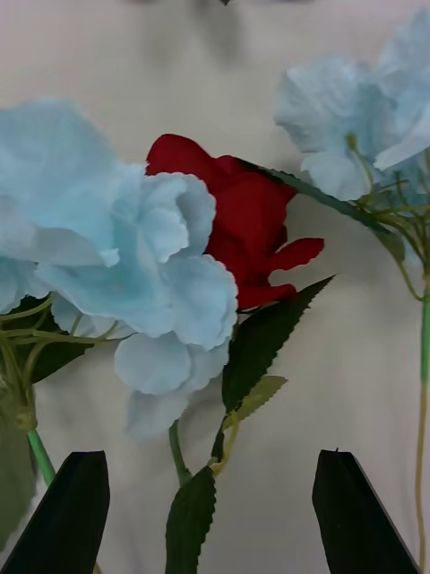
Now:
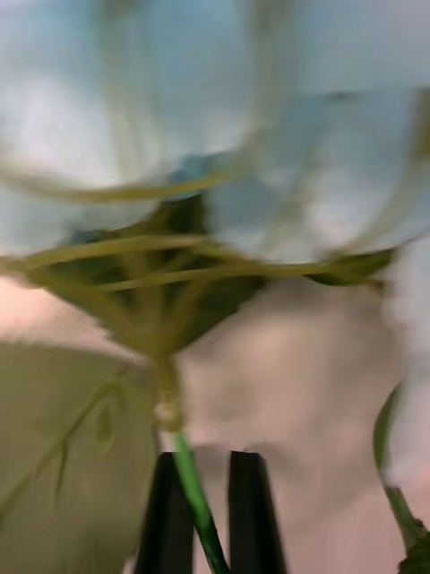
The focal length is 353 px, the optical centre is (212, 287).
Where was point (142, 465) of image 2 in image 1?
[21, 455]
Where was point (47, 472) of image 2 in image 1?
out of view
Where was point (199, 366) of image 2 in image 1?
[64, 385]
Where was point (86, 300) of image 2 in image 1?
out of view
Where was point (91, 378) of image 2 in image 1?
out of view
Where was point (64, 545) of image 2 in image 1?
out of view
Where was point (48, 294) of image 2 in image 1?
out of view
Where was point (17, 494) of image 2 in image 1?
out of view
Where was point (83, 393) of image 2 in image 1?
out of view
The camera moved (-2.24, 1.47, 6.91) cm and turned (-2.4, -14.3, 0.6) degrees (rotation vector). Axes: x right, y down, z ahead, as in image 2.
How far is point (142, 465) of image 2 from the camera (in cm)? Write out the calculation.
Match in image 1: (21, 455)
Lens distortion: small
Corrected for the turn = (21, 455) rotated by (2.4, 14.3, -0.6) degrees = (127, 424)
Parallax in y = 424 - 465 = -41 px
Pixels from centre = 424 - 287 = 137 px
Depth = (focal length * move down - pixels from centre * move ahead) / parallax = (353 * 1.47 - 137 * 6.91) / (-41) = (518.91 - 946.67) / (-41) = -427.76 / (-41) = 10.4 cm
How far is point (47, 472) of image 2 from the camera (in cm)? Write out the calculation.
Match in image 1: out of view, so can't triangulate
Estimated depth: about 10.9 cm
